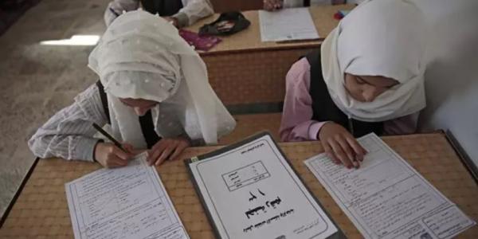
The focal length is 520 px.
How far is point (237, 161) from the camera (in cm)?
124.0
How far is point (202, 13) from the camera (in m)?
2.132
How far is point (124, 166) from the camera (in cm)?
126.0
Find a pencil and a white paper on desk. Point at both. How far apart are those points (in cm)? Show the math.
Pencil: at (108, 136), depth ~ 132.3 cm
White paper on desk: at (287, 25), depth ~ 196.5 cm
Offset in the image plane ~ 64.9 cm
Depth offset = 196.5 - 132.3 = 64.2 cm
Total distance = sqrt(offset in the image plane**2 + depth offset**2) = sqrt(64.9**2 + 64.2**2) = 91.3 cm
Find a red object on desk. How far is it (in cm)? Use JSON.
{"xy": [199, 40], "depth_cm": 192.0}
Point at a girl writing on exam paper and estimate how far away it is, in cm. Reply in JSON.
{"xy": [139, 98], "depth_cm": 125.5}
